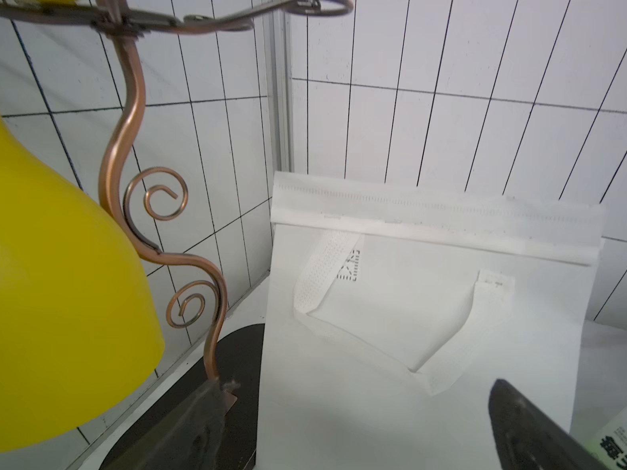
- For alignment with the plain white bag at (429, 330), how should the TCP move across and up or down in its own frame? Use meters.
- In the gripper frame, pointing the fingers straight at the plain white bag at (429, 330) calls for a shift of 0.057 m right and 0.052 m down.
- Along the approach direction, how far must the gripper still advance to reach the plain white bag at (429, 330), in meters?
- About 0.081 m, forward only.
